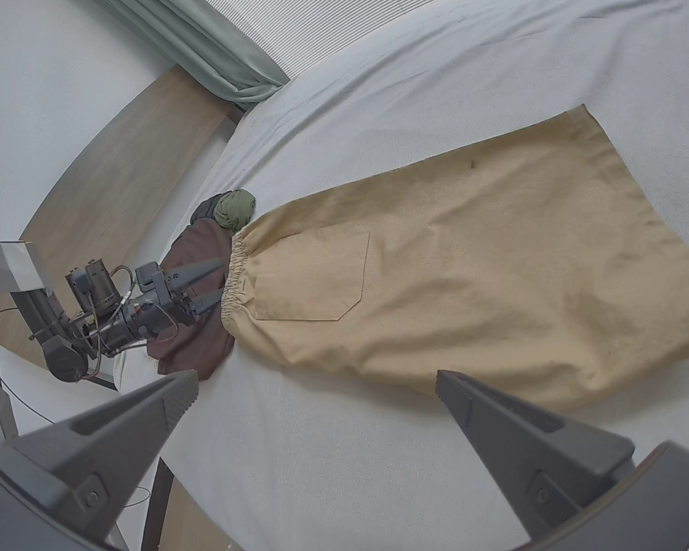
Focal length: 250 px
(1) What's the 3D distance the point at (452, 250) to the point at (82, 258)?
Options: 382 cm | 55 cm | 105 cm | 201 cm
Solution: 105 cm
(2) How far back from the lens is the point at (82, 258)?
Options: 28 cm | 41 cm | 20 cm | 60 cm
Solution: 60 cm
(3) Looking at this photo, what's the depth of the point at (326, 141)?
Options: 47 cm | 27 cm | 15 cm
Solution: 47 cm
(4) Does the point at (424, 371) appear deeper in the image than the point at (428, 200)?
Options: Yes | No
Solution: No
